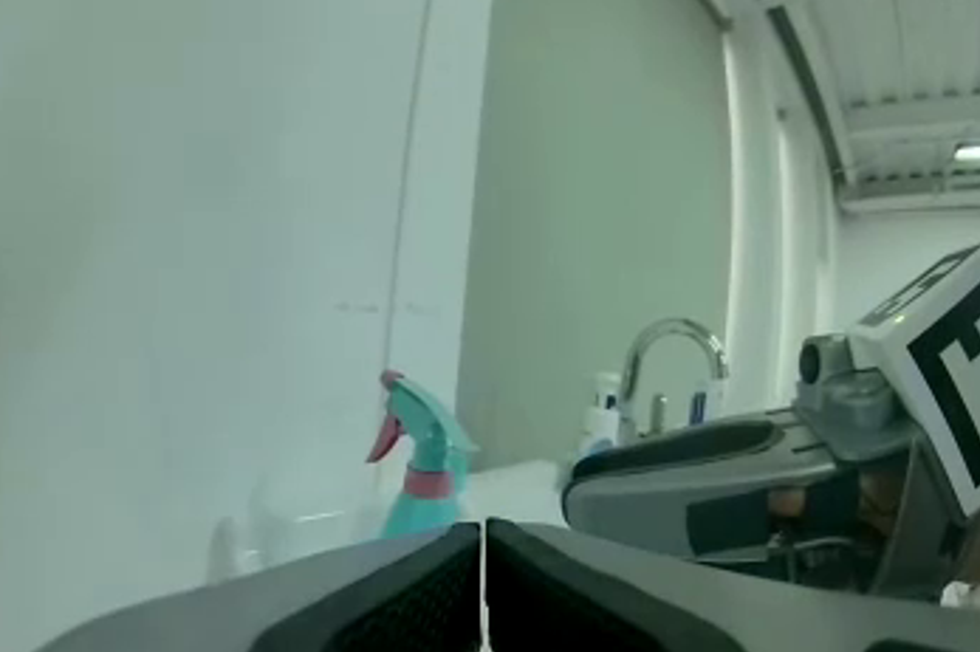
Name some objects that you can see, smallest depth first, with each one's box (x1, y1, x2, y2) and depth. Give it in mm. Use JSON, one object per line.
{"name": "teal spray bottle", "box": [367, 370, 477, 539], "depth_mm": 256}
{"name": "white bottle", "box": [576, 373, 621, 463], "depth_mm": 545}
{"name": "white bottle", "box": [689, 378, 729, 426], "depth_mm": 744}

